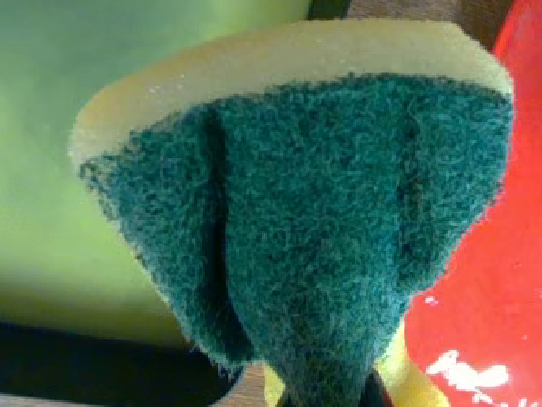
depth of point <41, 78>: 0.206 meters.
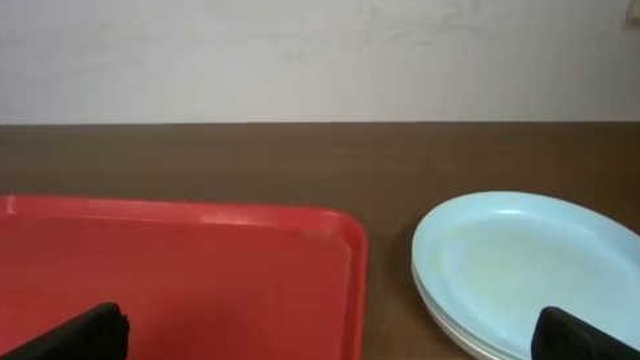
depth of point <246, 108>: 0.633 meters.
